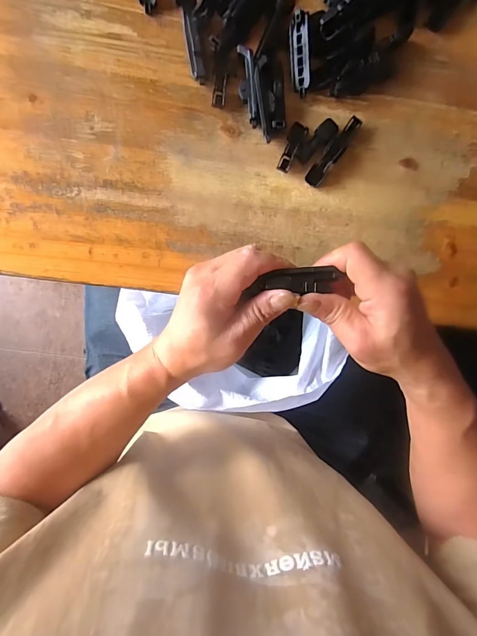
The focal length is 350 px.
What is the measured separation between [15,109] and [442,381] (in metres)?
0.463

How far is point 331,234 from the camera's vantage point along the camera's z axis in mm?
384

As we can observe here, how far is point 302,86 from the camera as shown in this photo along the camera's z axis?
379mm

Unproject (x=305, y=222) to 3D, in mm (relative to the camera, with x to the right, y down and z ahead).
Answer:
(72, -100, 382)

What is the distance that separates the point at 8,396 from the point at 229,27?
1.156 m

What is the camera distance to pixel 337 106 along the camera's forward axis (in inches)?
15.22

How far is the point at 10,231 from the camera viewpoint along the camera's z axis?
14.17 inches

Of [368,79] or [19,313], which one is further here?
[19,313]

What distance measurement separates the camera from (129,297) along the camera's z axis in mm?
485

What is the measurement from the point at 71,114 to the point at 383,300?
34.9cm

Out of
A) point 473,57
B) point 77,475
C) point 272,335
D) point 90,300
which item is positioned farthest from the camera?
point 272,335

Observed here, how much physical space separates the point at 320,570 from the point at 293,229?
303 mm

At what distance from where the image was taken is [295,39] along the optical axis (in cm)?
37.2

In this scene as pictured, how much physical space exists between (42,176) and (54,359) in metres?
0.891

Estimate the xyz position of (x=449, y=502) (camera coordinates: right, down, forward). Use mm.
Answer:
(182, 160, 293)

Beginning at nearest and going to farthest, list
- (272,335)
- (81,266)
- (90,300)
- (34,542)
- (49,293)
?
(34,542) < (81,266) < (90,300) < (272,335) < (49,293)

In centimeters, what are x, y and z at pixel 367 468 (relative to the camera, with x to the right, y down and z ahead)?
(18.1, 21.2, 48.1)

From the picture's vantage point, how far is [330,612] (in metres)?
0.190

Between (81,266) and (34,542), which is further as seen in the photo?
(81,266)

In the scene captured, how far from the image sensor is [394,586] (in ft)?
0.722

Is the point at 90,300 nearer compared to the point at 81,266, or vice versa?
the point at 81,266

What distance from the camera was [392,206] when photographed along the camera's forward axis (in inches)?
15.57

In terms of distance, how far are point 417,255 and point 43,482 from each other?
0.429m
